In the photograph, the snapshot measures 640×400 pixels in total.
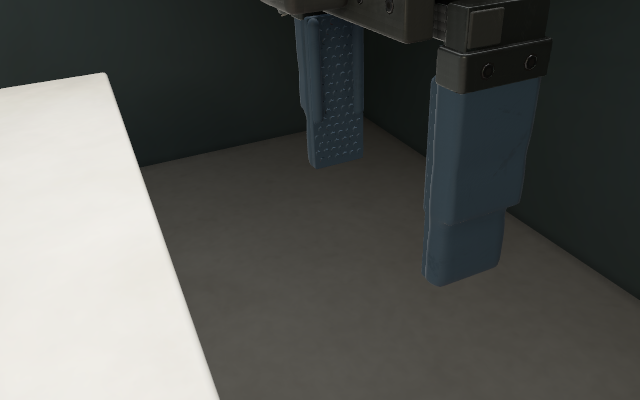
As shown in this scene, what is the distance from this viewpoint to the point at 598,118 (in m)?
1.62

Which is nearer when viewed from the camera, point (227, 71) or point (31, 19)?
point (31, 19)

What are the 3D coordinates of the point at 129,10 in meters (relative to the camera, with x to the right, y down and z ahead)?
(-0.836, -0.832, 2.304)

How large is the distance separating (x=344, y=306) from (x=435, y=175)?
1566mm

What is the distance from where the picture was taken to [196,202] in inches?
91.06

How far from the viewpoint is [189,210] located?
2.26 meters

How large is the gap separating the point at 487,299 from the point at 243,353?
0.79m

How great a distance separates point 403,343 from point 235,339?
503mm

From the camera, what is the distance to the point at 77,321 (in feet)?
2.09

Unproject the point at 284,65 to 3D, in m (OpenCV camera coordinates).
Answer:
(-0.184, -0.697, 2.718)

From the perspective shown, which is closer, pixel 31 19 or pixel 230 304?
pixel 230 304

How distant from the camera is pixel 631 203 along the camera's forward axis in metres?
1.59

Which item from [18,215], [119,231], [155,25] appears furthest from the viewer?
[155,25]

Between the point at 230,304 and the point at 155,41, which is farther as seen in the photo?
the point at 155,41

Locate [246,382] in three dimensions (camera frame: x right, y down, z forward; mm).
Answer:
(-203, 503, 1446)

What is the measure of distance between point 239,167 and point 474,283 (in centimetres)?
131.3

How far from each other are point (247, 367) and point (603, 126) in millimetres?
1292

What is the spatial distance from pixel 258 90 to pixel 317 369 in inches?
65.17

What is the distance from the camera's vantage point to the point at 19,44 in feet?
7.19

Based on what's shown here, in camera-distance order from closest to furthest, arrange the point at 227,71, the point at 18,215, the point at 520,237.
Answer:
the point at 18,215 < the point at 520,237 < the point at 227,71

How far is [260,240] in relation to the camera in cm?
203.5

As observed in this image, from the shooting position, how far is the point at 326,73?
0.807 feet

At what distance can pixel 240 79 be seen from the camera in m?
2.65
